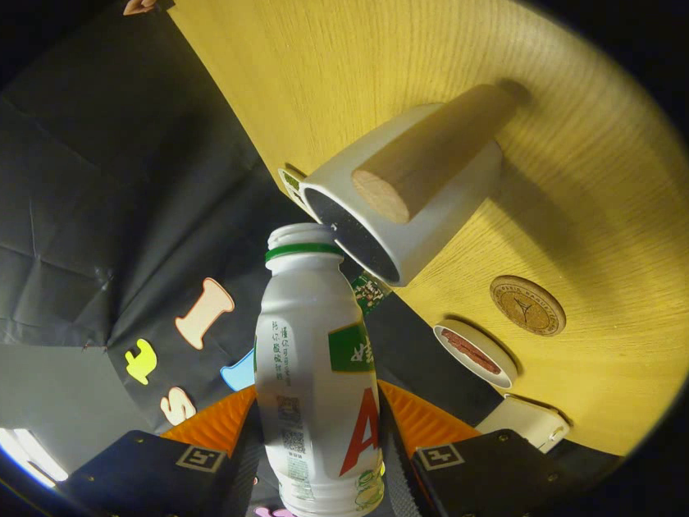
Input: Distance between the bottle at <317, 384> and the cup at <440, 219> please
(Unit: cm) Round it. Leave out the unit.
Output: 9
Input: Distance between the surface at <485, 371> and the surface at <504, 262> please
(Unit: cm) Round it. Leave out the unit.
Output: 28
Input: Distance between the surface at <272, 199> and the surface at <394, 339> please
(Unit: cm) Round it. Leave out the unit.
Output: 69
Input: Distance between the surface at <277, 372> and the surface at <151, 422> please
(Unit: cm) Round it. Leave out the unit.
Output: 132
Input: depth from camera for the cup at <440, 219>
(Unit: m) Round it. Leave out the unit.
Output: 0.11
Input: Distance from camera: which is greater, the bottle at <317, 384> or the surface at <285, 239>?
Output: surface at <285, 239>
